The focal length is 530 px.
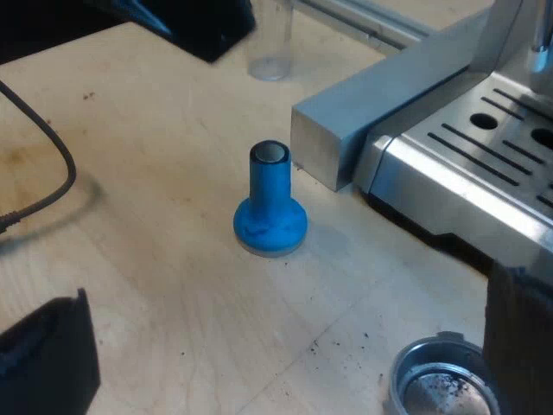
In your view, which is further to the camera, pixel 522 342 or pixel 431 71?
pixel 431 71

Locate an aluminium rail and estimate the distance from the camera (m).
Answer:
(380, 104), 0.386 m

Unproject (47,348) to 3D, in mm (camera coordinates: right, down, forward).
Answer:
(-37, 20, 82)

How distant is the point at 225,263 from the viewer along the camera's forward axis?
0.34 m

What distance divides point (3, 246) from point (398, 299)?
10.14 inches

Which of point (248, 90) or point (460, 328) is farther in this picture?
point (248, 90)

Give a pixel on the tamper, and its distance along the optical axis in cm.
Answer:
[270, 203], 33.1 cm

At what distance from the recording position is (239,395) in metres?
0.28

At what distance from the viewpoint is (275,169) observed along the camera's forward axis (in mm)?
313

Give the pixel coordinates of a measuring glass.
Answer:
(272, 42)

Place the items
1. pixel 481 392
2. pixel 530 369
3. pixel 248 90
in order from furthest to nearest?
1. pixel 248 90
2. pixel 481 392
3. pixel 530 369

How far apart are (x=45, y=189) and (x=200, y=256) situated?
0.13 m

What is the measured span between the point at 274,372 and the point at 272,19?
0.30m

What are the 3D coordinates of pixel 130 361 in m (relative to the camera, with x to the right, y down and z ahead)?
(-0.084, 0.080, 0.293)

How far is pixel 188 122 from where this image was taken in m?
0.45

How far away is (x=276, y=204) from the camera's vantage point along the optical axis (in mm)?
333

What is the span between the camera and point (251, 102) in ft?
1.56

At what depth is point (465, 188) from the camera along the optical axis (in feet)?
1.05

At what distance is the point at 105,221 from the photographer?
36.7cm

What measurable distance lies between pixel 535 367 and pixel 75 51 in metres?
0.54
